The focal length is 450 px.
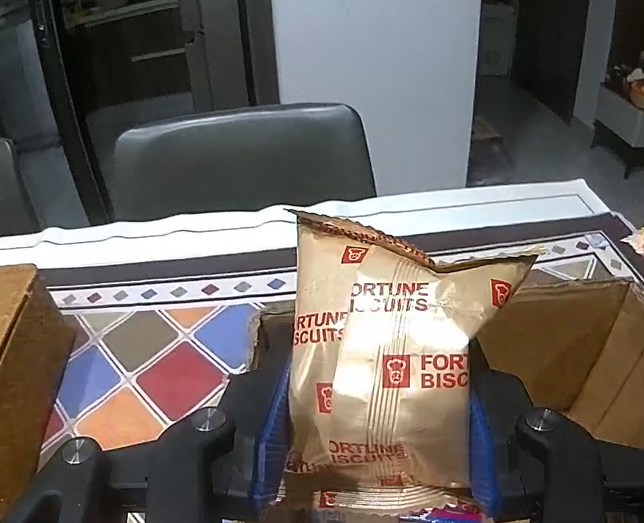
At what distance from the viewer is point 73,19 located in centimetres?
271.4

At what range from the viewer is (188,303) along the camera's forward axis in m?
0.47

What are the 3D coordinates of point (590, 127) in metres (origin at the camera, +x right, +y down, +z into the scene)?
(1.553, -0.765, 2.203)

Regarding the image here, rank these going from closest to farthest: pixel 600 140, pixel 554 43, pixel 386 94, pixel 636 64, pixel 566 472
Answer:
pixel 566 472
pixel 386 94
pixel 636 64
pixel 600 140
pixel 554 43

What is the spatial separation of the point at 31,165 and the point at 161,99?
6.103ft

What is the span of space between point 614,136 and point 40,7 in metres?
2.68

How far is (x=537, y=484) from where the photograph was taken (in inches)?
2.50

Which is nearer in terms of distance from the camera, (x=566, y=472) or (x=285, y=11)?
(x=566, y=472)

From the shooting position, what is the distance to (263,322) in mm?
240

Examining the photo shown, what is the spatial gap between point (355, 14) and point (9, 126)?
131.0 cm

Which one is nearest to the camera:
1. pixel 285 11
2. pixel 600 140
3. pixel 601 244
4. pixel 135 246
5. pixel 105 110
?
pixel 601 244

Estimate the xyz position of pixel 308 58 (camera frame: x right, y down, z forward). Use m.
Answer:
(-0.047, -0.567, 1.177)

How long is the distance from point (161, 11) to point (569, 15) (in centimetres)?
276.9

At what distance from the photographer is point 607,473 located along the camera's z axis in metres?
0.06

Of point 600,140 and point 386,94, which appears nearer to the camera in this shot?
point 386,94

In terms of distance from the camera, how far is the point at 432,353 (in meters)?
0.09

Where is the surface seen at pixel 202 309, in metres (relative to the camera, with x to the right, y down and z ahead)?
(-0.126, 0.052, 0.461)

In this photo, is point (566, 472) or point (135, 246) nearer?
point (566, 472)

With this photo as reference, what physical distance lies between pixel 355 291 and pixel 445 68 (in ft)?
4.27

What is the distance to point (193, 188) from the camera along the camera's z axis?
0.61 m

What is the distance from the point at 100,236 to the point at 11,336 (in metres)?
0.28

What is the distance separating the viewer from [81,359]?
41.3 cm

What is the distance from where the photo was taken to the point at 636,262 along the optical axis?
44.6 cm
